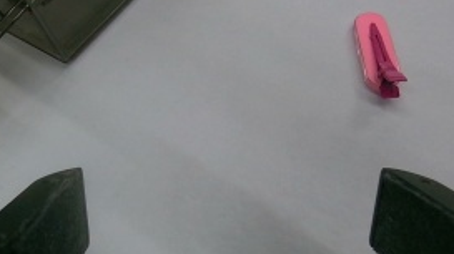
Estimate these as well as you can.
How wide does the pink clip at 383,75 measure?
1.6 centimetres
